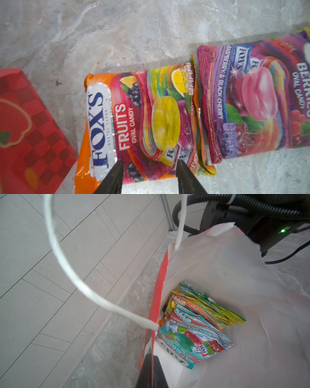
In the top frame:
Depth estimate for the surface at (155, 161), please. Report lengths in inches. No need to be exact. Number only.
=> 4
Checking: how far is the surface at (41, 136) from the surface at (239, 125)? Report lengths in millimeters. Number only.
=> 200
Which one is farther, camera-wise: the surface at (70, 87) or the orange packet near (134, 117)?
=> surface at (70, 87)
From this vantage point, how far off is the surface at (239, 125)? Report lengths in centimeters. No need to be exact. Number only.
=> 11
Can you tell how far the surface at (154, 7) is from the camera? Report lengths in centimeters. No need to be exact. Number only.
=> 17
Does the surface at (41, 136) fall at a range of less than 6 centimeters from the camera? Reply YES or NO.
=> NO
